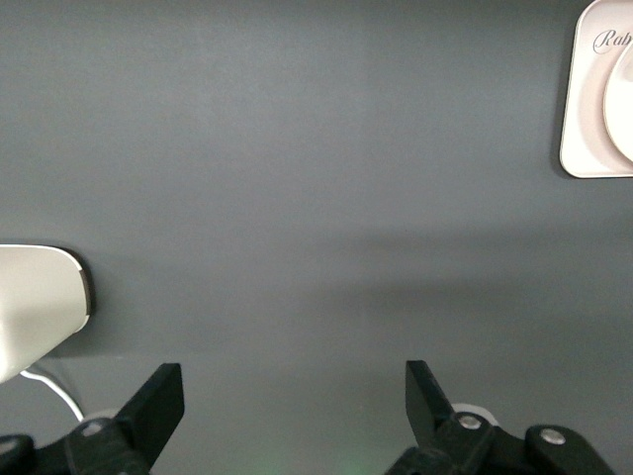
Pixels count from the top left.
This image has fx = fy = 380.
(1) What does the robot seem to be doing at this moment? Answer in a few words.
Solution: Hovering over a tabletop, task unclear
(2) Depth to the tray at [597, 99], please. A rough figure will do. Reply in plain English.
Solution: It's 50 centimetres away.
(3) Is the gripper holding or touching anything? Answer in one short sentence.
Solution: No, there is nothing visible between its open fingers.
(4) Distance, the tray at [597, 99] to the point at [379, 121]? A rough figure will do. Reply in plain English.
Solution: It comes to 29 centimetres.
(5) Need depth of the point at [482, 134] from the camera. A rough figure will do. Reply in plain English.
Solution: Estimated at 51 centimetres.
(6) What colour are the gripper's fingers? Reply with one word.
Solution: Black
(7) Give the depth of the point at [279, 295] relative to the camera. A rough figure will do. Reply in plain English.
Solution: 57 centimetres.
